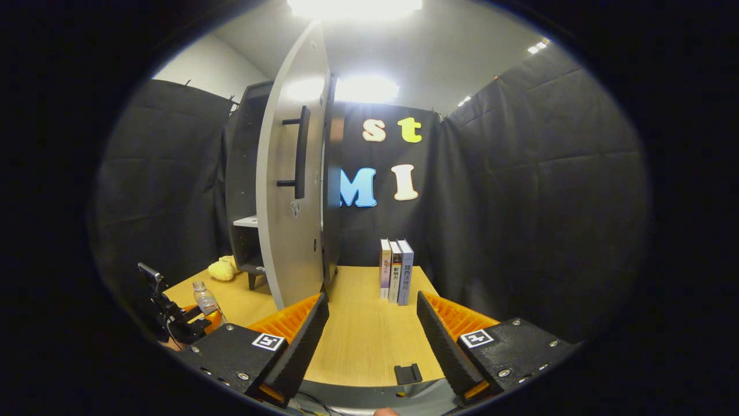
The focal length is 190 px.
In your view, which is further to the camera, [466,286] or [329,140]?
[466,286]

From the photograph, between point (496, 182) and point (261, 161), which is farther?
point (496, 182)

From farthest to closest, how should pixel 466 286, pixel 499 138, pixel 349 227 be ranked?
pixel 349 227, pixel 466 286, pixel 499 138

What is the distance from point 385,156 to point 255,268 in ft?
3.305

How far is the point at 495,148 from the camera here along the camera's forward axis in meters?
0.656

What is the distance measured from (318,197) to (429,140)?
103.1 cm

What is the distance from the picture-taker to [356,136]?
1.111 metres

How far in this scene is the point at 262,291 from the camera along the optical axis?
1.926 ft

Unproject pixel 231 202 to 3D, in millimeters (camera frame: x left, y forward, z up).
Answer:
(443, 467, 36)

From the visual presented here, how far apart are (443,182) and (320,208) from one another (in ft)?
2.771

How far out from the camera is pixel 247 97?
419 millimetres

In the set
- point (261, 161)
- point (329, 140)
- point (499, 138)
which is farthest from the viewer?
point (499, 138)

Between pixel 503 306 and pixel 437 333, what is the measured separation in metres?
0.772

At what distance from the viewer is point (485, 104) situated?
0.645m

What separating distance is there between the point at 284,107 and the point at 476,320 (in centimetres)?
28.9

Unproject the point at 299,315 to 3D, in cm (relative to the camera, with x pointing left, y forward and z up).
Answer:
(5.0, 10.4, -8.3)

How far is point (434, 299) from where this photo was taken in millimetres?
123

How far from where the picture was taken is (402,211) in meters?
1.125

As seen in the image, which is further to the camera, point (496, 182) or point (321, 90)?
point (496, 182)

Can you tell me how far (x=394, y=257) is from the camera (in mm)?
558

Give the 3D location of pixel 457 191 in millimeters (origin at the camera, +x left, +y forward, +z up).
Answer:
(-518, 1005, 141)

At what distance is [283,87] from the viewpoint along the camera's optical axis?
5.80 inches

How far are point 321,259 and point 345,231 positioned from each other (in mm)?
560
